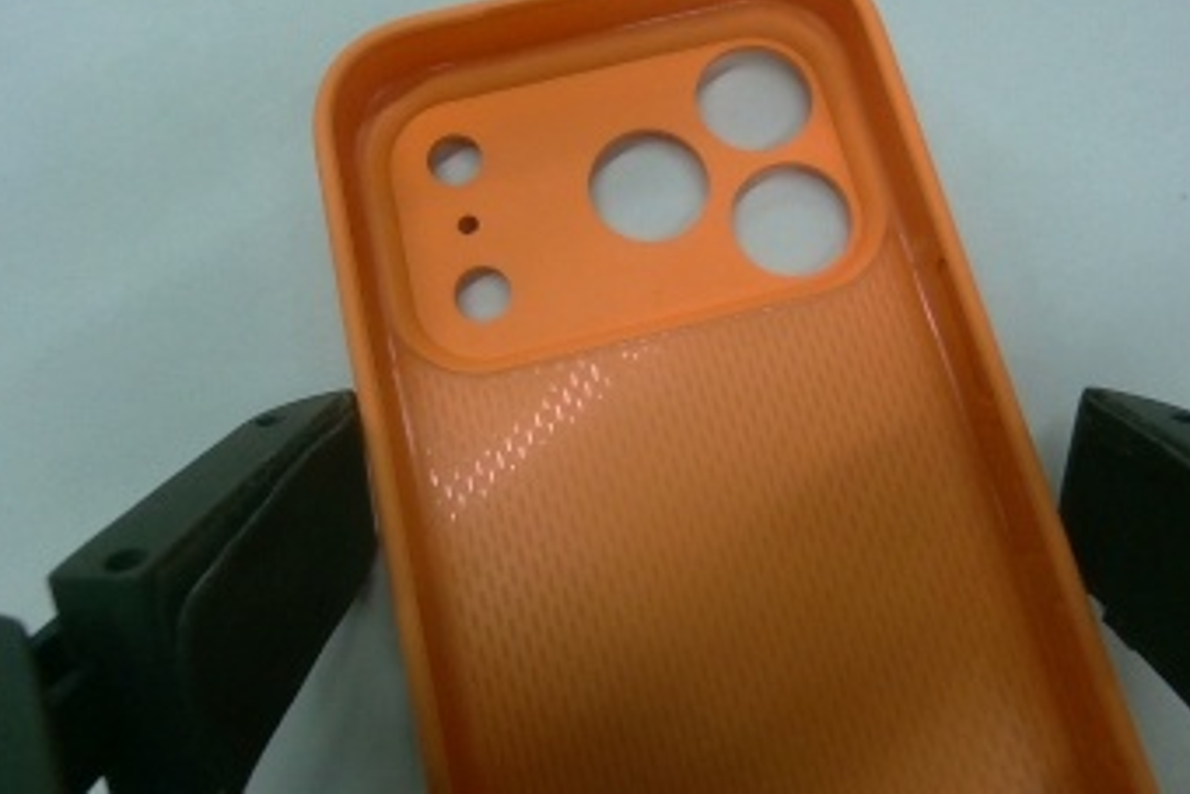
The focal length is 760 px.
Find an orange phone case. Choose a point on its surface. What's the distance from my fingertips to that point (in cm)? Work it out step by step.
Where the fingertips would meet: at (708, 418), depth ≈ 11.2 cm
Orange phone case: at (719, 463), depth ≈ 9.6 cm
Ahead = object depth - fingertip depth = 9.6 - 11.2 = -1.6 cm
Right of the fingertips ≈ 0.0 cm
Down from the fingertips ≈ 0.5 cm
Total distance = √(ahead² + right² + down²) = √((-1.6)² + 0.0² + 0.5²) = 1.7 cm
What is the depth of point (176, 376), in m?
0.100
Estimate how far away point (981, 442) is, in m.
0.096
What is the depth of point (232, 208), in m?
0.106
